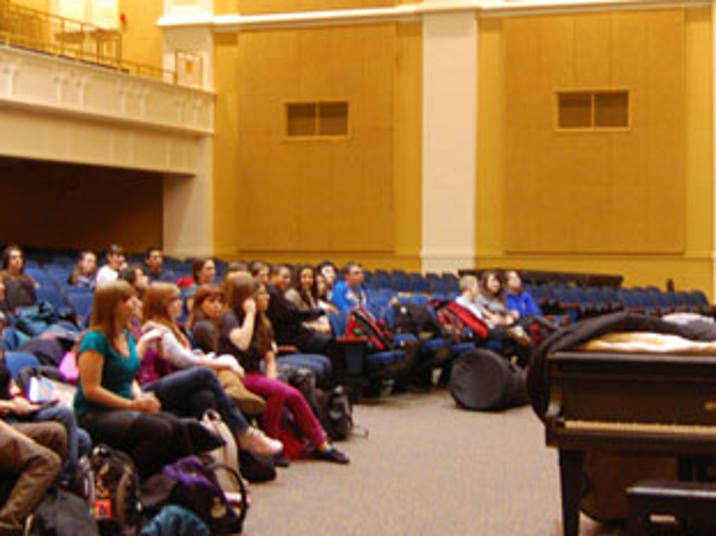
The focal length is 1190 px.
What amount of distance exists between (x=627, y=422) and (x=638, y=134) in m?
13.5

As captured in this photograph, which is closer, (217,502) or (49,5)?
(217,502)

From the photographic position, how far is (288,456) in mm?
7122

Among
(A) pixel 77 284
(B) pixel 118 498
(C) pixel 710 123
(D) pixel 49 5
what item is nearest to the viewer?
(B) pixel 118 498

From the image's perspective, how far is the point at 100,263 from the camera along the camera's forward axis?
1923 centimetres

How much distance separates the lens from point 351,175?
1886cm

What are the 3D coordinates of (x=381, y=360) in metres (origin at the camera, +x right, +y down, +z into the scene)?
(0.19, 0.75, 9.64)

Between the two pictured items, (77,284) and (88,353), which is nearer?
(88,353)

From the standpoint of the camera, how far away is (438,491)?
6290 mm

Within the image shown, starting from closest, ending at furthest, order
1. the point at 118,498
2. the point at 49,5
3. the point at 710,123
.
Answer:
the point at 118,498
the point at 710,123
the point at 49,5

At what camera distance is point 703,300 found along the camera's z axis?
14.1 meters

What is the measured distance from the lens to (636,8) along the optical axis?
17.3 m

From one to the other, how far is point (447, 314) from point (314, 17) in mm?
9398

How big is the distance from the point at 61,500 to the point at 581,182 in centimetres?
1377

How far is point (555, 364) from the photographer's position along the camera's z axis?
452cm

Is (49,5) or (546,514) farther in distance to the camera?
(49,5)

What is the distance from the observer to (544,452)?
7.49 metres

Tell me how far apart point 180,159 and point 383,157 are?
326 cm

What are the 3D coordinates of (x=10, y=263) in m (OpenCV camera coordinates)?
(-2.98, -0.04, 10.30)

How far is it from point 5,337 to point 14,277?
9.58ft

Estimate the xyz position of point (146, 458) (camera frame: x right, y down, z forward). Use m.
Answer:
(-0.96, 0.87, 5.39)

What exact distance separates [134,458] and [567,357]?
6.81 ft

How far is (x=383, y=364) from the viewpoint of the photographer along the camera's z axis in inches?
382
